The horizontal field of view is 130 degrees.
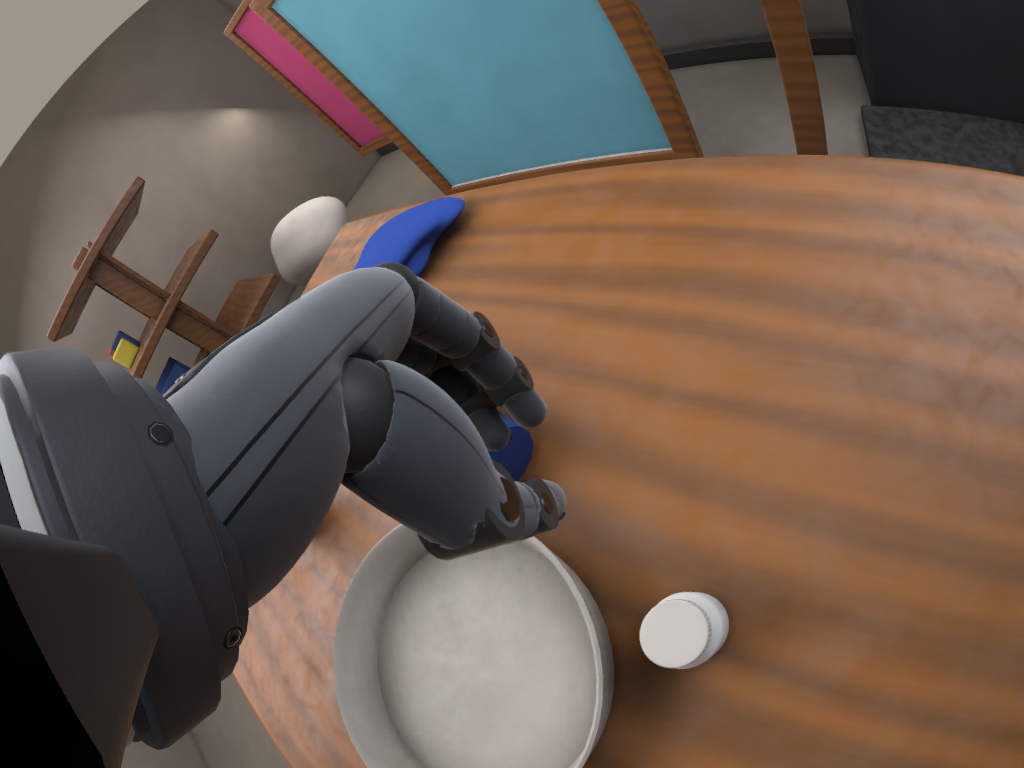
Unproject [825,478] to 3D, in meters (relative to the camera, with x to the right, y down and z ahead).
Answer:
(0.191, 0.058, 0.224)

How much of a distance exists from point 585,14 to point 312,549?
136.2cm

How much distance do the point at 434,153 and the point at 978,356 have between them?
1.986 m

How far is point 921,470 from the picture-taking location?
0.187 meters

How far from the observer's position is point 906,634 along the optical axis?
154mm

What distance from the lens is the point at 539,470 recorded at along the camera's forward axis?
0.344 metres

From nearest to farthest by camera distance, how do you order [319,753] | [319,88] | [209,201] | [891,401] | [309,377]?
[309,377], [891,401], [319,753], [319,88], [209,201]

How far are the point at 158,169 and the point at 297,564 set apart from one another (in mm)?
3119

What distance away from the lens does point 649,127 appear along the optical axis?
124.2 cm

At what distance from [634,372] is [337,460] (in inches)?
11.41

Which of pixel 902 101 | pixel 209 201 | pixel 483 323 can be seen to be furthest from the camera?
pixel 209 201

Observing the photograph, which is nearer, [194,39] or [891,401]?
[891,401]

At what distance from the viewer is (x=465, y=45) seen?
1.165 metres

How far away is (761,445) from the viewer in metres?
0.257

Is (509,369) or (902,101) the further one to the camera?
(902,101)

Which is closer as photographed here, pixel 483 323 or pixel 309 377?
pixel 309 377

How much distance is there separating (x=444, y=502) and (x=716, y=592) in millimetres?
220

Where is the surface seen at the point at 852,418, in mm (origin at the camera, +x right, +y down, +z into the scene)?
(215, 22, 227)

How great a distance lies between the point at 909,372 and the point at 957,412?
0.044 metres

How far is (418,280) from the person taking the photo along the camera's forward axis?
0.461 feet

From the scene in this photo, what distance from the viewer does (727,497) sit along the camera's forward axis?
0.840 ft

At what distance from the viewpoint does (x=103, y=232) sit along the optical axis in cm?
121.4

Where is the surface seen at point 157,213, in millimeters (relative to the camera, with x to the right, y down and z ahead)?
(-2340, -1125, 2170)
